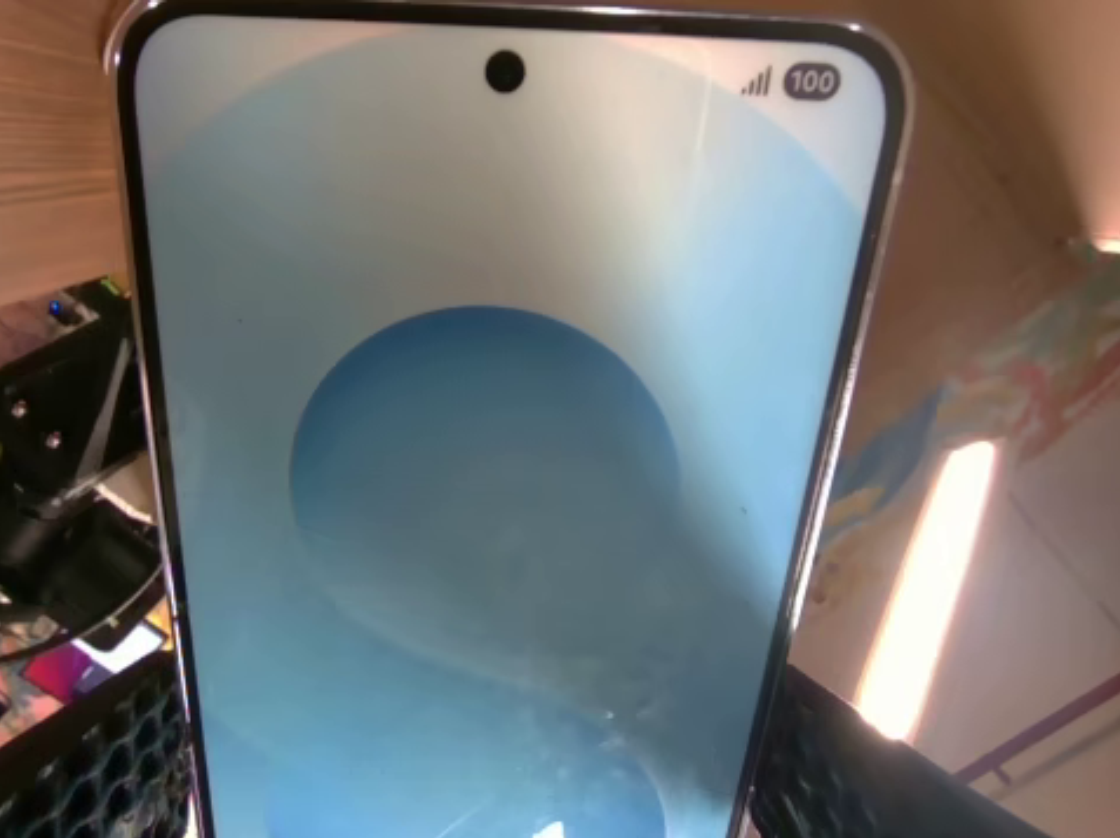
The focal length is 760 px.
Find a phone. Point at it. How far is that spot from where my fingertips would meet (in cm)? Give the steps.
Where the fingertips would meet: pixel (479, 694), depth ≈ 9.5 cm
Phone: pixel (503, 231), depth ≈ 7.0 cm
Forward = object depth - fingertip depth = 7.0 - 9.5 = -2.5 cm
Right of the fingertips ≈ 0.2 cm
Down from the fingertips ≈ -5.1 cm
Distance = √(forward² + right² + down²) = √((-2.5)² + 0.2² + (-5.1)²) = 5.7 cm
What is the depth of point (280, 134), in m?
0.068
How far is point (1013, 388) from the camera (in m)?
1.708
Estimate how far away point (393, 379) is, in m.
0.075
